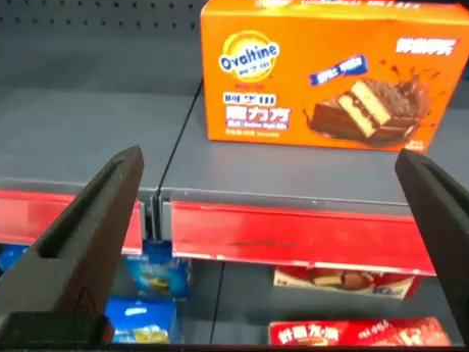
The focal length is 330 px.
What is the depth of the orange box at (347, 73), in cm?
21.7
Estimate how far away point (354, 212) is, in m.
0.22
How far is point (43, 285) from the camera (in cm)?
6.7
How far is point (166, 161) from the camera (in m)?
0.24
